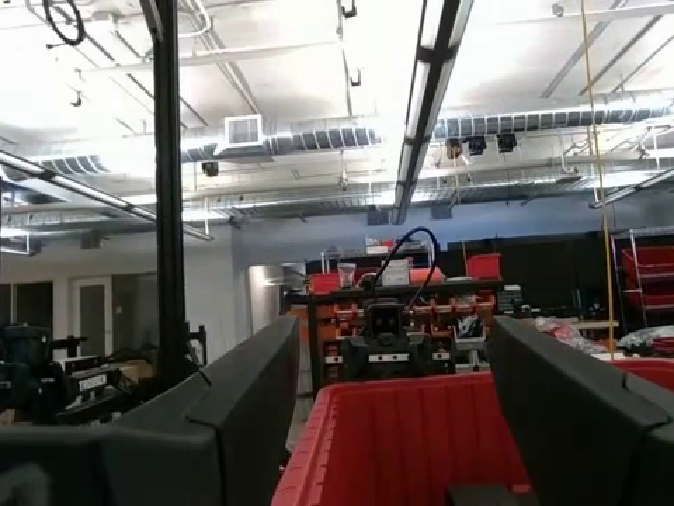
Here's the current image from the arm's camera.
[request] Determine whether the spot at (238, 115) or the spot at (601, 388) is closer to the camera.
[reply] the spot at (601, 388)
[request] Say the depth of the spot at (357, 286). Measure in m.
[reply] roughly 2.47 m
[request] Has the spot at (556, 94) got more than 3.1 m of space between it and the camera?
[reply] yes
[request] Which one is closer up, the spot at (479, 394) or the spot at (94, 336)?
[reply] the spot at (479, 394)
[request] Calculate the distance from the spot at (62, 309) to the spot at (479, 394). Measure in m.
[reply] roughly 6.02 m
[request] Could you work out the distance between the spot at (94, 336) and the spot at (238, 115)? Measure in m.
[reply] roughly 3.17 m
